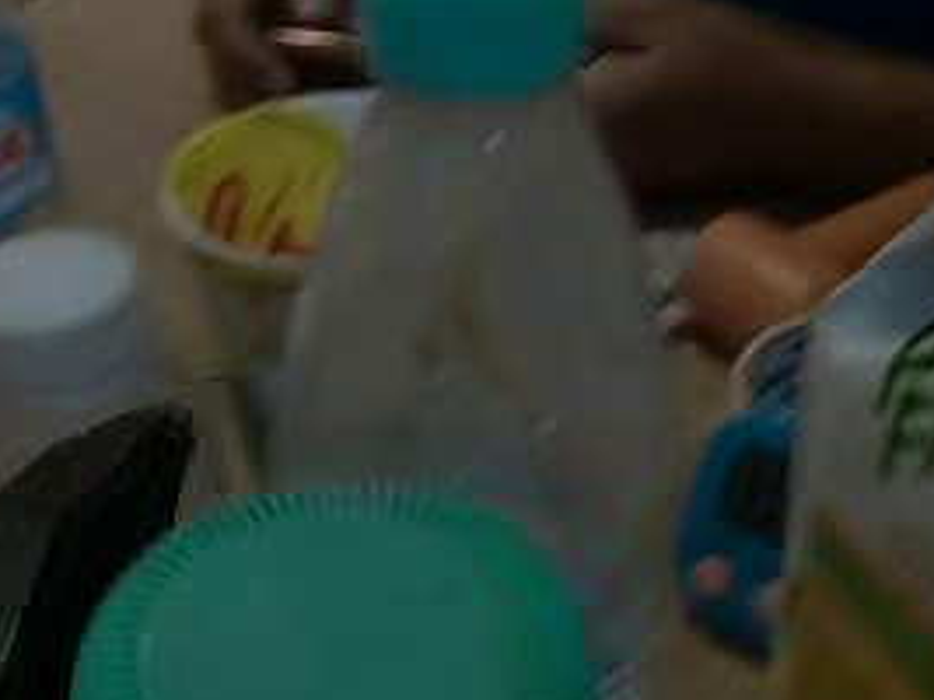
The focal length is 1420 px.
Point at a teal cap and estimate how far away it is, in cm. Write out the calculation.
Location: (477, 1)
Edges: (362, 5), (585, 5)
Apparent span = 585 - 362 = 223 px
Real span ≈ 2.9 cm
Depth = focal length × real span / apparent span = 1420 × 2.9 / 223 = 18.5 cm
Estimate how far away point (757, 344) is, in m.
0.451
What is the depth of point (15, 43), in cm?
39.0
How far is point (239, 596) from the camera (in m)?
0.088
